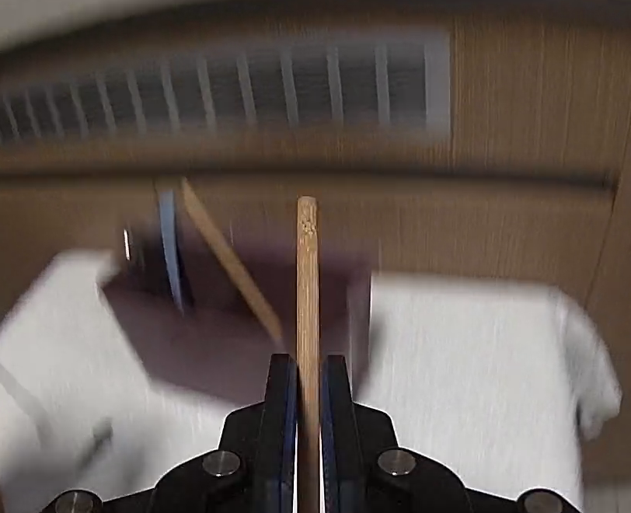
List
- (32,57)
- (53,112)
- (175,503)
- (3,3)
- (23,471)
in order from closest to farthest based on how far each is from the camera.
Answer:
1. (175,503)
2. (23,471)
3. (3,3)
4. (32,57)
5. (53,112)

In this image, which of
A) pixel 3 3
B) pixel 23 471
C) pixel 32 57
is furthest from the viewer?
pixel 32 57

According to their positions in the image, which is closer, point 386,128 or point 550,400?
point 550,400

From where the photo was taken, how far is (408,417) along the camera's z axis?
0.335 meters

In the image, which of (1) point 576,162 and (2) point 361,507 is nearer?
(2) point 361,507

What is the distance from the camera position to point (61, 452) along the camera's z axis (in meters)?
0.325

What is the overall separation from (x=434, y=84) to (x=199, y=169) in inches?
9.23

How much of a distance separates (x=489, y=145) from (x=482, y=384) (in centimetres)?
18.9

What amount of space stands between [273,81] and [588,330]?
378mm

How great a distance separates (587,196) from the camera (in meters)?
0.367

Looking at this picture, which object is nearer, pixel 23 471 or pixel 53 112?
pixel 23 471

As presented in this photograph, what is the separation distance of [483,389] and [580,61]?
26.2 cm

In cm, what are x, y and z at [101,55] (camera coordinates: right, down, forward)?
(-19.9, -18.6, 38.4)

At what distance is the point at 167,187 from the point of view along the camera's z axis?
468 millimetres

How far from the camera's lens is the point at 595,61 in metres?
0.294

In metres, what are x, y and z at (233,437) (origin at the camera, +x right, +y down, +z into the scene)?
(-0.017, 0.037, 0.093)

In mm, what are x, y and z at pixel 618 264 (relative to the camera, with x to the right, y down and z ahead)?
(290, 10, 391)

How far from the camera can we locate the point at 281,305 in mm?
364

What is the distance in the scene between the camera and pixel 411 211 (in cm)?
41.4

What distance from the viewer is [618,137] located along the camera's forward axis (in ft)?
1.061

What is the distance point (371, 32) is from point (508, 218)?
19.6 cm

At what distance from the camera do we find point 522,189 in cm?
38.2

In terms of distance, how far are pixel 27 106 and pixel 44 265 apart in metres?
0.244
